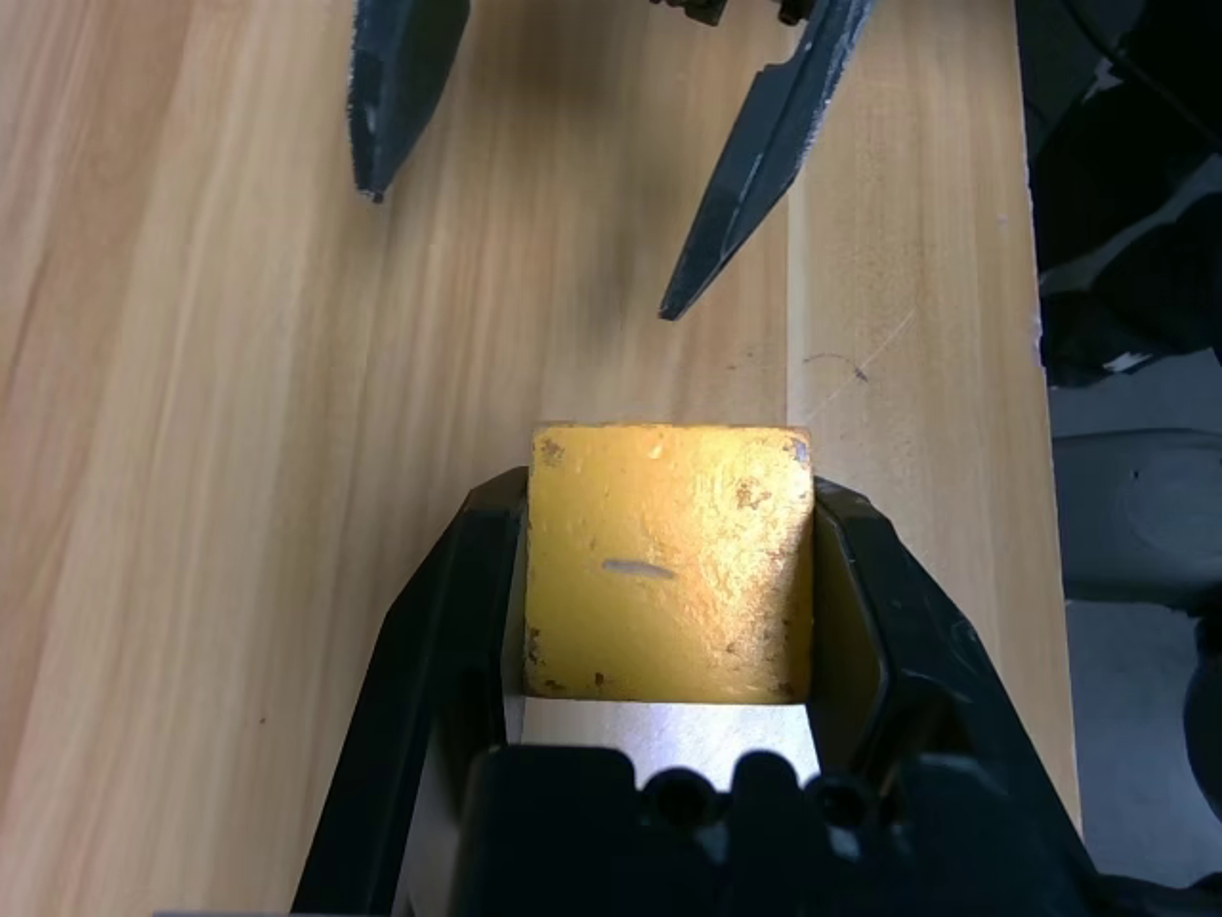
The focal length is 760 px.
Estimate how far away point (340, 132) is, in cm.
26.1
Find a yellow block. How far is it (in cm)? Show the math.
Location: (669, 543)
Opposite edges: (667, 700), (671, 426)
Size in the image = √((671 - 667)² + (700 - 426)²) = 274 px
True size ≈ 3.9 cm
Depth = focal length × true size / size in the image = 760 × 3.9 / 274 = 10.8 cm
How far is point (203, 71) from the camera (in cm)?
26.4
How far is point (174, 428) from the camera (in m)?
0.233
